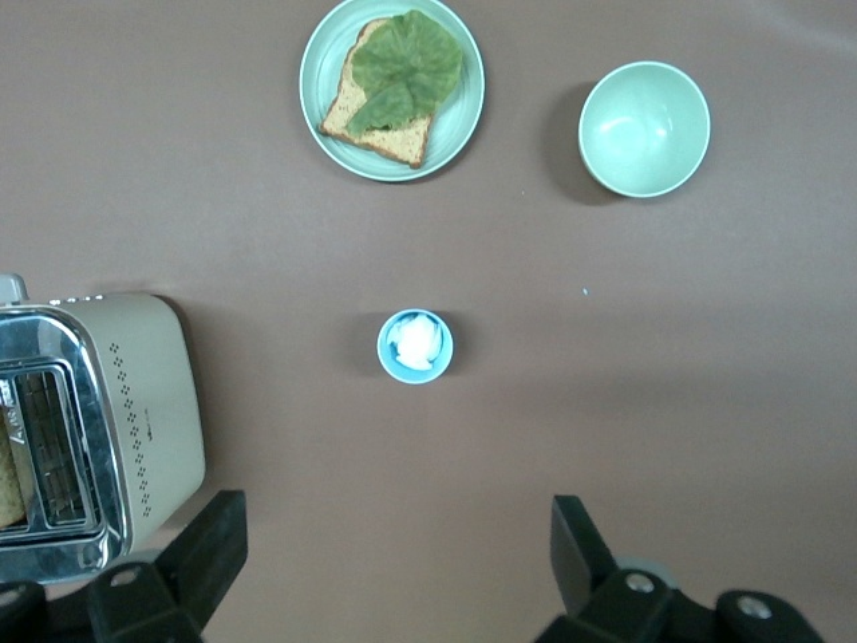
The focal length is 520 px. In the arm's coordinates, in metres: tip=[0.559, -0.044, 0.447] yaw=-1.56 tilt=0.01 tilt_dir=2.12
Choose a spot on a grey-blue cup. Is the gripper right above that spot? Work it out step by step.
Grey-blue cup: at (415, 344)
Going straight down, the gripper lands at: (427, 348)
Error right in the image ≈ -0.013 m
Error up in the image ≈ 0.004 m
Image right, in the arm's axes = (cos(yaw), sin(yaw)) = (cos(-1.56), sin(-1.56)) = (0.011, -1.000)
Image up, in the arm's axes = (-sin(yaw), cos(yaw)) = (1.000, 0.011)
Move = error right · image right + error up · image up = -0.013 · (0.011, -1.000) + 0.004 · (1.000, 0.011) = (0.004, 0.013) m
New position = tip + move = (0.559, -0.044) + (0.004, 0.013) = (0.563, -0.031) m
Distance to move = √(0.004² + 0.013²) = 0.014 m
Lined up (within 0.02 m)? 0.014 < 0.02, so yes
